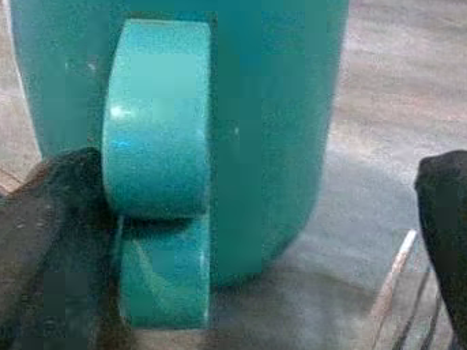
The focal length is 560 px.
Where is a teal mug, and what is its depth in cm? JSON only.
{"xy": [177, 14], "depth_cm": 9.4}
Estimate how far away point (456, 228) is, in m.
0.08
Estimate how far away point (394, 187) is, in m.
0.20
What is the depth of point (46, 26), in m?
0.10
